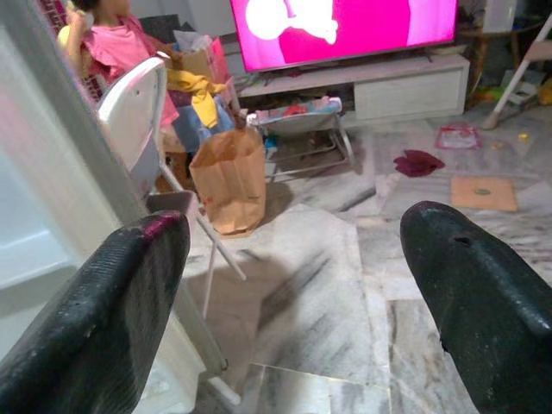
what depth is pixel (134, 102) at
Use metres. Around 0.657 metres.
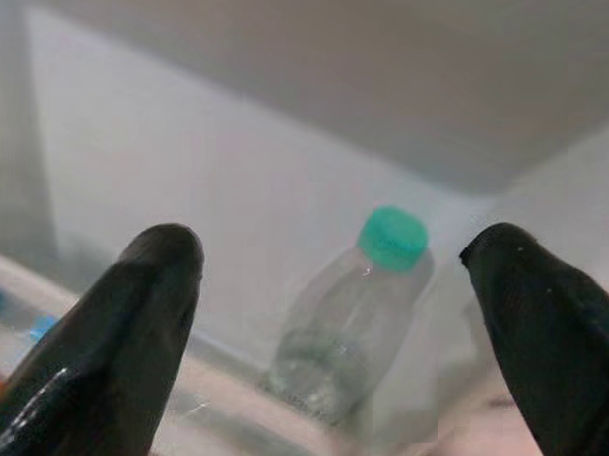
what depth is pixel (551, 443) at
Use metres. Around 0.071 metres.
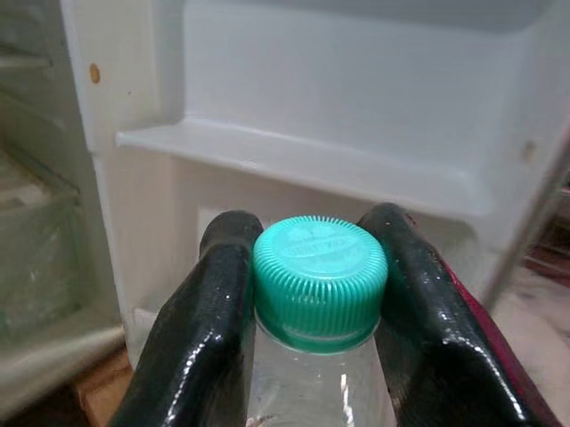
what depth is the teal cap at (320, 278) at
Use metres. Around 0.069 metres.
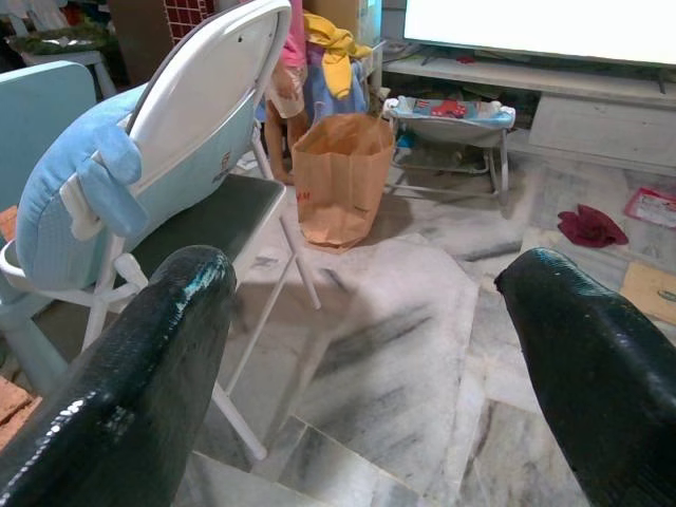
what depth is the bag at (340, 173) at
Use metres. Around 1.192 metres.
